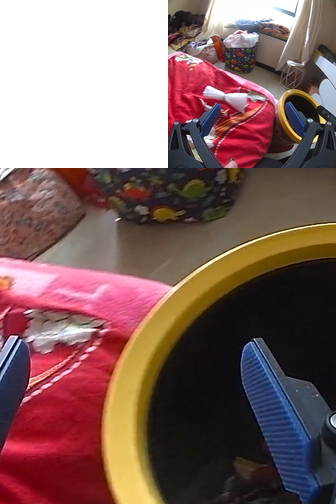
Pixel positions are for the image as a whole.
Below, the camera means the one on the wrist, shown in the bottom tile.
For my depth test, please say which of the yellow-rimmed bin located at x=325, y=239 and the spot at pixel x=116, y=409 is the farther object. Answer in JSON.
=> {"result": "yellow-rimmed bin located at x=325, y=239"}
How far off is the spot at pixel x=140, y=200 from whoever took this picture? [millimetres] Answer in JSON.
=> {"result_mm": 1197}
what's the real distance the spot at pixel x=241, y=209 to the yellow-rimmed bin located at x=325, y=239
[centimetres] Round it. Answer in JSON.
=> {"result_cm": 102}
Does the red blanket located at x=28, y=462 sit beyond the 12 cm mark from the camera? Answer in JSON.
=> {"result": true}
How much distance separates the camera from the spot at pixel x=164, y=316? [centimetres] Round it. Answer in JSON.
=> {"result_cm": 27}
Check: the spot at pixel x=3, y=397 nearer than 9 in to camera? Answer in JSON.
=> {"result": true}
